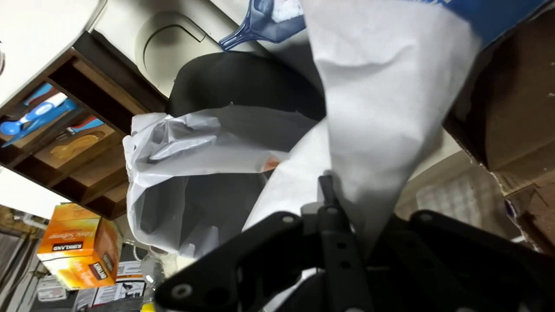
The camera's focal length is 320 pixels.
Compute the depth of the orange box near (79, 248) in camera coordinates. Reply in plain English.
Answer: It's 65.3 centimeters away.
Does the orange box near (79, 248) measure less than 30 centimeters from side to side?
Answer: Yes
